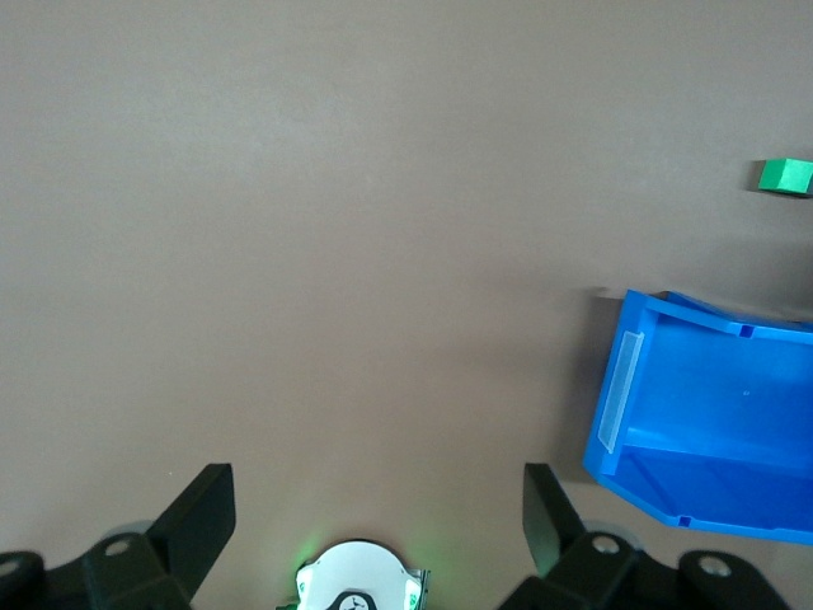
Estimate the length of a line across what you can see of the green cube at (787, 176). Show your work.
Real span ≈ 3.7 cm
Edge pixels: (785, 192), (790, 159)
Span in pixels = √((790 - 785)² + (192 - 159)²) = 33 px
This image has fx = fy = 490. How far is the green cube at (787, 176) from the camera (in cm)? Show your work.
Depth = focal length × real span / span in pixels = 490 × 3.7 / 33 = 54.9 cm
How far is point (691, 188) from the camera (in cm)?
60.4
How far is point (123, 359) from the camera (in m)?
0.683
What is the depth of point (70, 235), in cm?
64.3
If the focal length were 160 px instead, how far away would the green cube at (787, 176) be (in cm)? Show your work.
Depth = focal length × real span / span in pixels = 160 × 3.7 / 33 = 17.9 cm
